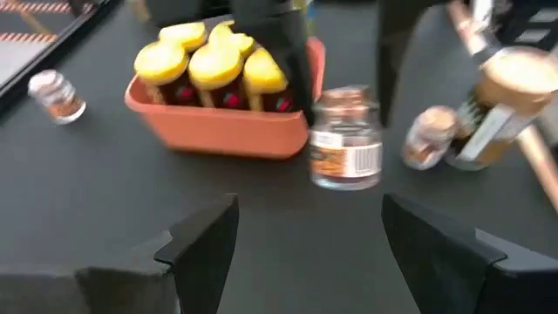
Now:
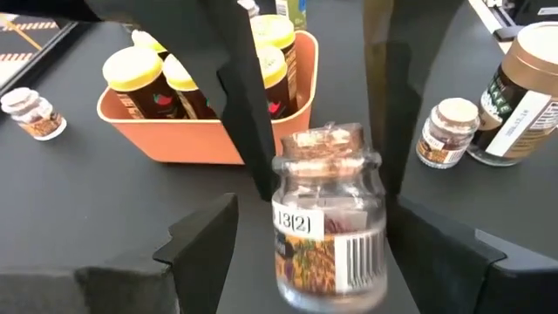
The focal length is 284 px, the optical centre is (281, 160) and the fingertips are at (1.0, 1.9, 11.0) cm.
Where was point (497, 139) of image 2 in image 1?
[469, 145]
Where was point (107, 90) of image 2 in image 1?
[136, 77]
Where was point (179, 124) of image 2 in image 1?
[202, 111]
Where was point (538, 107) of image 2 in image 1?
[504, 118]
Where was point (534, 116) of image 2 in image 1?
[500, 126]
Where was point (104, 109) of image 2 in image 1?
[132, 94]
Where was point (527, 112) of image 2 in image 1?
[494, 122]
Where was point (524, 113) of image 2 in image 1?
[492, 123]
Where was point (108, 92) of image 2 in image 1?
[136, 79]
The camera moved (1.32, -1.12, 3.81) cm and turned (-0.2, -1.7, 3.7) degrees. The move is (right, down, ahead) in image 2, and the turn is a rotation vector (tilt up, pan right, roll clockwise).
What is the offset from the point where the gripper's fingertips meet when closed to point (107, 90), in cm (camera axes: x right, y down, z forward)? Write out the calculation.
Match in image 1: (136, 77)
Lens distortion: small
With the camera's turn undone = (136, 77) rotated by (0.2, 1.7, -3.7) degrees = (141, 86)
Disparity in x = 141 - 107 = 34 px
Pixels from centre = 141 - 281 = -140 px
Depth = (focal length · move right - pixels from centre · move ahead) / disparity = (284 · 1.32 - (-140) · 3.81) / 34 = (374.88 - (-533.4)) / 34 = 908.28 / 34 = 26.7 cm
Right of the camera = (x - centre x) · depth / focal length = (107 - 281) · 26.7 / 284 = -16.4 cm
Down from the camera = (y - centre y) · depth / focal length = (90 - 160) · 26.7 / 284 = -6.6 cm
Offset = (right, down, depth) - fingertips = (-16.4, -6.6, 26.7) - (1.0, 1.9, 11.0) = (-17.4, -8.5, 15.7) cm
Between the fingers? no
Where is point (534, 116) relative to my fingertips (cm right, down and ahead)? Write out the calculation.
Match in image 1: (500, 126)
Lens distortion: small
With the camera's turn undone = (500, 126) rotated by (0.2, 1.7, -3.7) degrees = (511, 109)
Disparity in x = 511 - 534 = -23 px
Pixels from centre = 511 - 281 = 230 px
Depth = (focal length · move right - pixels from centre · move ahead) / disparity = (284 · 1.32 - 230 · 3.81) / (-23) = (374.88 - 876.3) / (-23) = -501.42 / (-23) = 21.8 cm
Right of the camera ≈ 19.8 cm
Down from the camera ≈ -3.4 cm
Offset = (right, down, depth) - fingertips = (19.8, -3.4, 21.8) - (1.0, 1.9, 11.0) = (18.8, -5.3, 10.8) cm
Between the fingers? no
